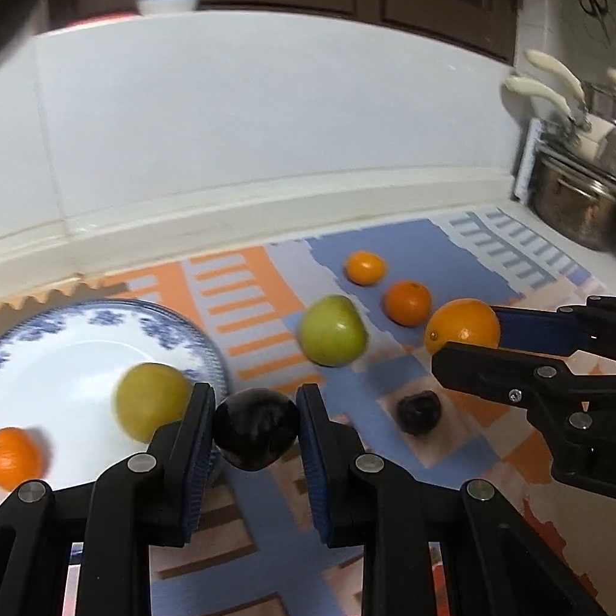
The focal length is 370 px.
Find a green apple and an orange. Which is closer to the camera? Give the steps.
Green apple: pixel (331, 335), depth ≈ 23.9 cm
Orange: pixel (468, 321), depth ≈ 13.4 cm
Compare the depths: 13.4 < 23.9
Closer to the camera: orange
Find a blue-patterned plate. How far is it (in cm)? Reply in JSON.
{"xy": [49, 378], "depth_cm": 24.4}
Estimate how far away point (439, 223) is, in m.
0.444
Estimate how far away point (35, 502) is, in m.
0.061
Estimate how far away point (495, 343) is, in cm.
13.4
